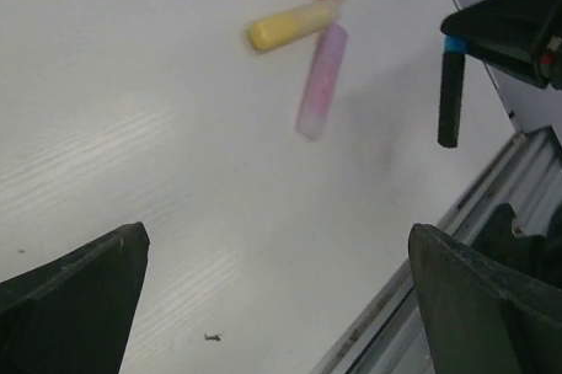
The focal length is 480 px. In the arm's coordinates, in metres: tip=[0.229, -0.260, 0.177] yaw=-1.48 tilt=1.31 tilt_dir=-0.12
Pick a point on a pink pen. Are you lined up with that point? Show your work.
Pink pen: pixel (319, 95)
Going straight down, the gripper lands at: (105, 287)
Gap right in the picture ≈ 0.151 m
Gap up in the picture ≈ 0.172 m
Picture right, in the arm's axes = (cos(yaw), sin(yaw)) = (cos(-1.48), sin(-1.48)) = (0.091, -0.996)
Picture up, in the arm's axes = (-sin(yaw), cos(yaw)) = (0.996, 0.091)
Move = gap right · picture right + gap up · picture up = 0.151 · (0.091, -0.996) + 0.172 · (0.996, 0.091) = (0.185, -0.135) m
New position = tip + move = (0.229, -0.260) + (0.185, -0.135) = (0.414, -0.395) m
Length of the move = √(0.185² + (-0.135)²) = 0.229 m
Lined up (within 0.02 m)? 0.229 ≥ 0.02, so no
